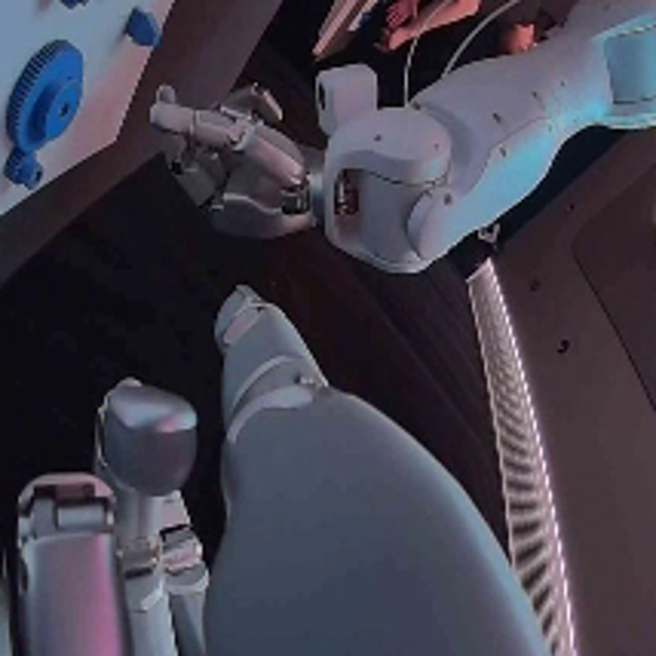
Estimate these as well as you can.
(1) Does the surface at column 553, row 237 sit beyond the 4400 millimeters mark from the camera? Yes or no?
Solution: No.
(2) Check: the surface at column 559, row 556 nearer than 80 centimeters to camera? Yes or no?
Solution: No.
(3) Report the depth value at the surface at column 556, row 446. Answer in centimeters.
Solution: Around 171.2 centimeters.
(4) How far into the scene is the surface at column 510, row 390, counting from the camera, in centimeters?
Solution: Around 215.3 centimeters.
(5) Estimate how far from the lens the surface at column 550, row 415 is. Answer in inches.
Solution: Around 72.6 inches.
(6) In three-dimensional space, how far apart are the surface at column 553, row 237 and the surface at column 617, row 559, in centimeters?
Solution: Around 178.9 centimeters.
